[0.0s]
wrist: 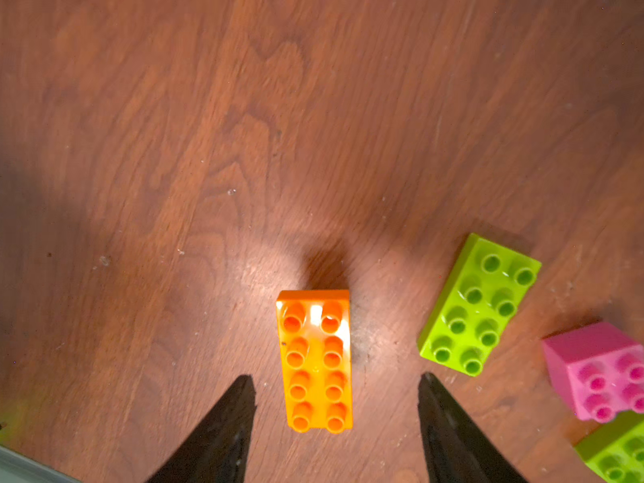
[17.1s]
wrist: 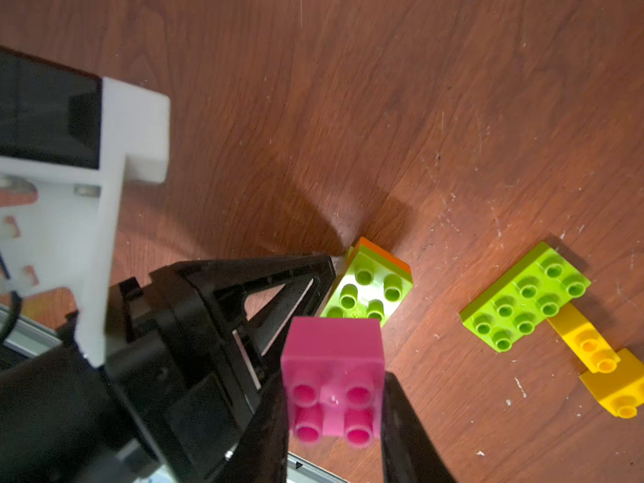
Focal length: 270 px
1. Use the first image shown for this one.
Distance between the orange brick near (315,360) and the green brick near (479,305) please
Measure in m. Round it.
0.08
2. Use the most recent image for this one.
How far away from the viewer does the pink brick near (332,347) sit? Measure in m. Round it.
0.08
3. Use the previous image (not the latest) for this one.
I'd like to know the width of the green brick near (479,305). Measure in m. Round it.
0.03
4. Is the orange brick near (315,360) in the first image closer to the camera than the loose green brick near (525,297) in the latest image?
Yes
